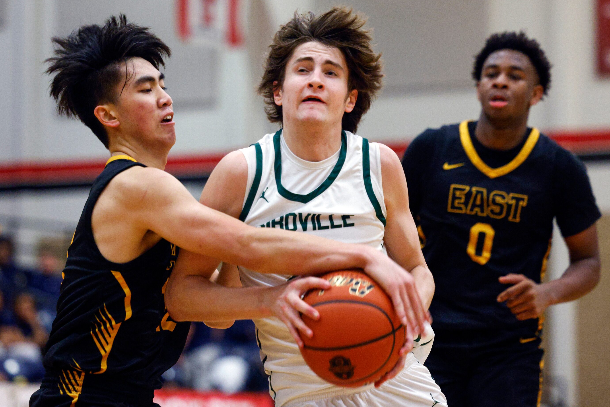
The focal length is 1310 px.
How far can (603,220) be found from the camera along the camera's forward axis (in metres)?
15.9

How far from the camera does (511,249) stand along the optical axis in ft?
22.2

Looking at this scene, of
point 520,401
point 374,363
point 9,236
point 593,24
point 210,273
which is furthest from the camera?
point 9,236

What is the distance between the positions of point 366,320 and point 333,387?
703 millimetres

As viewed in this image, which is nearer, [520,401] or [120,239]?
[120,239]

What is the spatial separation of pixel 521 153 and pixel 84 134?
1501 cm

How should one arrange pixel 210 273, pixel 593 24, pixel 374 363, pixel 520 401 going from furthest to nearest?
pixel 593 24 > pixel 520 401 > pixel 210 273 > pixel 374 363

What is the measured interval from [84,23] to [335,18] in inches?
634

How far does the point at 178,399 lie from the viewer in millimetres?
11924

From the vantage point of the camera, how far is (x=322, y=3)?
1843cm

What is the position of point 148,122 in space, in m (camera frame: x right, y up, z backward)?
(-0.65, 0.34, -5.41)

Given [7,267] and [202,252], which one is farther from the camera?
[7,267]

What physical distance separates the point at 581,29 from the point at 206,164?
20.2 feet

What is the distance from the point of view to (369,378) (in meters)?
4.37

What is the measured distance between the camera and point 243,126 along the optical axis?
19217 mm

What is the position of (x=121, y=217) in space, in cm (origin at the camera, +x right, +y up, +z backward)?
(-68, -5, -487)

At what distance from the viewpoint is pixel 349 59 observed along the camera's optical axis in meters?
5.52

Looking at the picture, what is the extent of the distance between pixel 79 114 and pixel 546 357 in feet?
36.1

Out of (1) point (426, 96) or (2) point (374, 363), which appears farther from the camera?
(1) point (426, 96)

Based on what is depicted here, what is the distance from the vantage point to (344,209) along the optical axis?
505 cm

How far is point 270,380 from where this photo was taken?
5.29 metres

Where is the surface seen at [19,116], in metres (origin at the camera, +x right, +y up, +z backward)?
(-4.70, 1.42, -21.51)

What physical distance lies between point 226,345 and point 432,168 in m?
8.00
